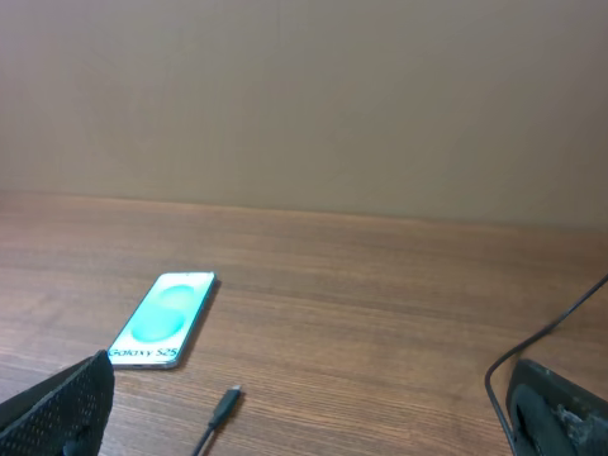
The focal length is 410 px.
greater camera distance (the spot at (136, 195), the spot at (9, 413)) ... spot at (136, 195)
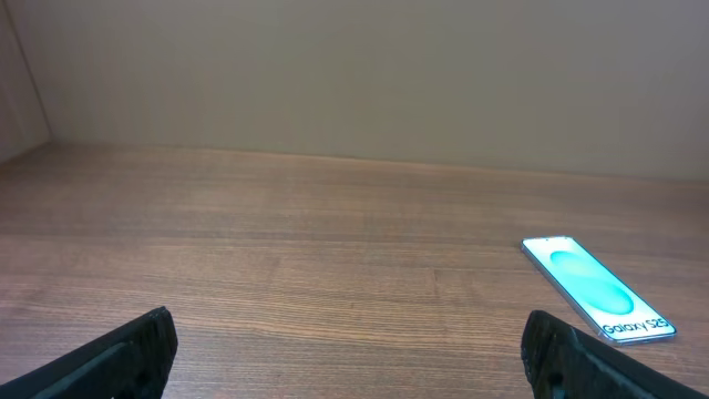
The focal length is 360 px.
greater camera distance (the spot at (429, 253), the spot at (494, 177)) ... spot at (494, 177)
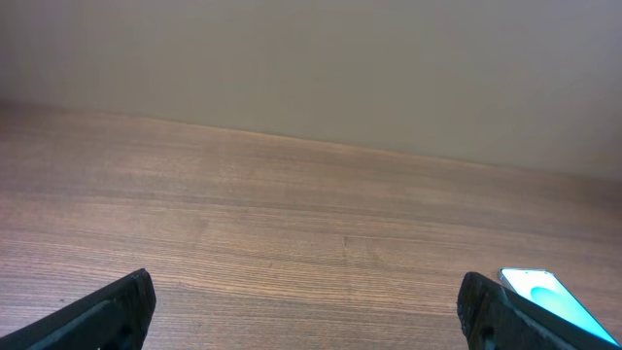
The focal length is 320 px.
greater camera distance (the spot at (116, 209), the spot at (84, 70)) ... spot at (84, 70)
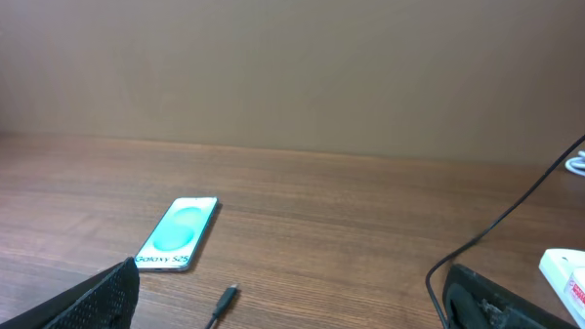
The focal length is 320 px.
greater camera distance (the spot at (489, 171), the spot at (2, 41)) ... spot at (2, 41)
